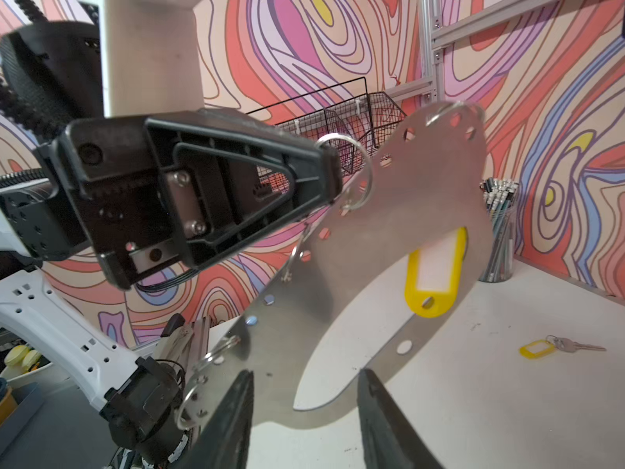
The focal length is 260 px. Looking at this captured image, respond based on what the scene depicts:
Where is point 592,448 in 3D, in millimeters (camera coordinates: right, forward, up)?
(310, 305, -222)

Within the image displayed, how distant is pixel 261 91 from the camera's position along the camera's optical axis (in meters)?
0.582

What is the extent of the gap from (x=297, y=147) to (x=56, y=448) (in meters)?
0.703

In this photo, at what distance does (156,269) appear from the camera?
126 mm

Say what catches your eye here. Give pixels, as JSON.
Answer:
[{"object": "keyring", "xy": [433, 281]}]

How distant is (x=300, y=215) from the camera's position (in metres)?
0.094

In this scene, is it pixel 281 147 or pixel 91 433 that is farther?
pixel 91 433

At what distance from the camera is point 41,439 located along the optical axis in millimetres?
476

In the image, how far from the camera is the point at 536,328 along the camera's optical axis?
0.445m

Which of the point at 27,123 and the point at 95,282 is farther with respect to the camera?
the point at 95,282

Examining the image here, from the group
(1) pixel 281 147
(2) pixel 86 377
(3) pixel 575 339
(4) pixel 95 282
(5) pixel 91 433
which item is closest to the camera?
(1) pixel 281 147

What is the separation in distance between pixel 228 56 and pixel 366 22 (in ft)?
1.072

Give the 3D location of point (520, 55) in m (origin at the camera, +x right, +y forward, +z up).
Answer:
(0.390, 0.511, 0.316)

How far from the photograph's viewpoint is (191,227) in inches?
4.55

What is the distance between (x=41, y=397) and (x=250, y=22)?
89.2 centimetres

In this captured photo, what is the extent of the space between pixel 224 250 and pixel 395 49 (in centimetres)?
72.4

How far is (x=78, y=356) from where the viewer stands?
0.328 metres

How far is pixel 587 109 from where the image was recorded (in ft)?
1.476
